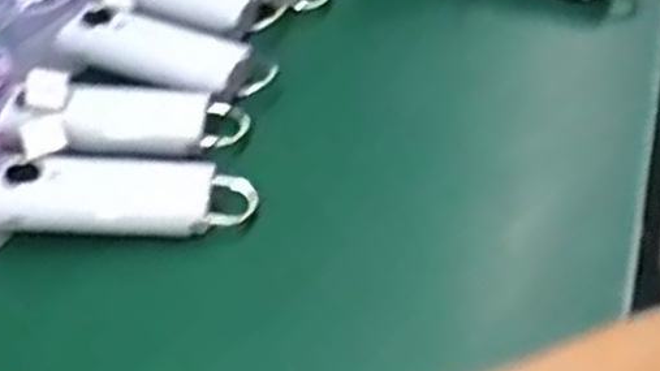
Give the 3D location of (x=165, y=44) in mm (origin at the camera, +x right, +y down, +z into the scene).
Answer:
(-105, -91, 635)

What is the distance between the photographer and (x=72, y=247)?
21.17 inches

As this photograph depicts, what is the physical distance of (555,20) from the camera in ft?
2.152

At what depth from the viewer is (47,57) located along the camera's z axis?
639 millimetres

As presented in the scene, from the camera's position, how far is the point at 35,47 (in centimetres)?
63.5

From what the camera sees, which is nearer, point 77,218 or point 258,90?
point 77,218

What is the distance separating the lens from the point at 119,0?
25.46 inches

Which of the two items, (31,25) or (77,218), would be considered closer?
(77,218)

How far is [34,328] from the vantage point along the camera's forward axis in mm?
487

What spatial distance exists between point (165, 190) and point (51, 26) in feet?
0.550

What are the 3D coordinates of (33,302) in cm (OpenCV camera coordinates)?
(-14.9, 5.9, 50.5)

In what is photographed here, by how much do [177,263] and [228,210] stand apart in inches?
1.66

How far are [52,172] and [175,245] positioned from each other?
0.250ft

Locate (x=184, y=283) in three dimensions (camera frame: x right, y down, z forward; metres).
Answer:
(-0.075, 0.050, 0.514)

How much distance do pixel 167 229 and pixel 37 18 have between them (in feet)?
0.619

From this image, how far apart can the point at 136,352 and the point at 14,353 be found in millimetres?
56

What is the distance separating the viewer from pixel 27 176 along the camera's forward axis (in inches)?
21.10

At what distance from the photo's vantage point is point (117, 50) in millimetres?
635

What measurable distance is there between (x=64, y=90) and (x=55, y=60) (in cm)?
7.1

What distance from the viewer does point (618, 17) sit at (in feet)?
2.099
